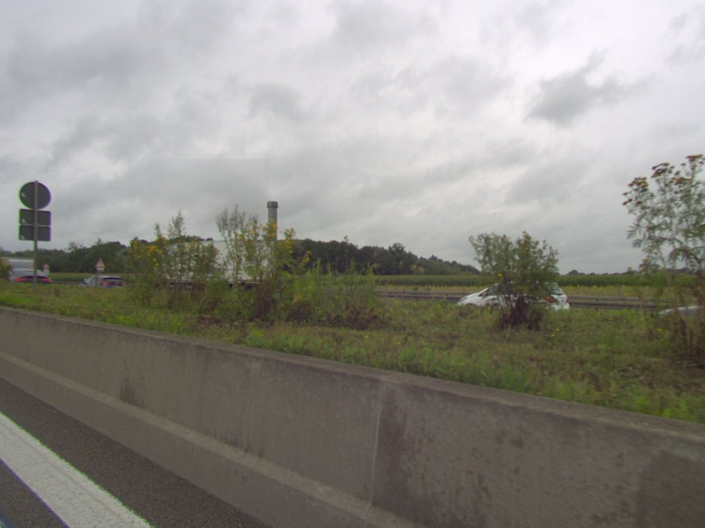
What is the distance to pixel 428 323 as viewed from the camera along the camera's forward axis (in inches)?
209

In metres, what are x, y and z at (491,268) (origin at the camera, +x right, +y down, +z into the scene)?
(1.32, 0.04, 4.78)

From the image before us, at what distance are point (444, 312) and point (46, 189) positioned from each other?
1386 centimetres

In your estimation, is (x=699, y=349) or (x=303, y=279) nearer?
(x=699, y=349)

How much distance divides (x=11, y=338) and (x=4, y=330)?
1.15 feet

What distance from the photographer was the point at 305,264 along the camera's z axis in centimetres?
663

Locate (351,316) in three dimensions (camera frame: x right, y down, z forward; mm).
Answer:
(4, 613, 6174)

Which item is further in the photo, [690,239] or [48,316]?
[48,316]

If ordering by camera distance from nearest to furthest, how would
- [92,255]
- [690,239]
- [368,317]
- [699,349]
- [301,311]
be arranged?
[699,349]
[690,239]
[368,317]
[301,311]
[92,255]

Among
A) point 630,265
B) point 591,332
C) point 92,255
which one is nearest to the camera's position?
point 630,265

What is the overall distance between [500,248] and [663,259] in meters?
1.41

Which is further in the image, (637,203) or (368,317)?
(368,317)

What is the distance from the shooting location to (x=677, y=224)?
328 cm

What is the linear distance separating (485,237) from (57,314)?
5869mm

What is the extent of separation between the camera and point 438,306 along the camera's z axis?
211 inches

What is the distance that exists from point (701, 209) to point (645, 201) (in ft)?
1.19

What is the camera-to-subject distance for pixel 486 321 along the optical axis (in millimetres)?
5706

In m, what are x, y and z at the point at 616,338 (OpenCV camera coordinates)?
(2.01, 0.55, 3.75)

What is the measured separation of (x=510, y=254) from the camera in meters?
4.58

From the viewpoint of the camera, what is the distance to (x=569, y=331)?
4.51 metres

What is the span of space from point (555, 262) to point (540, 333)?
25.8 inches

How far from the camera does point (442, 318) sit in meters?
5.24

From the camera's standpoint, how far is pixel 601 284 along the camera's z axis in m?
76.3
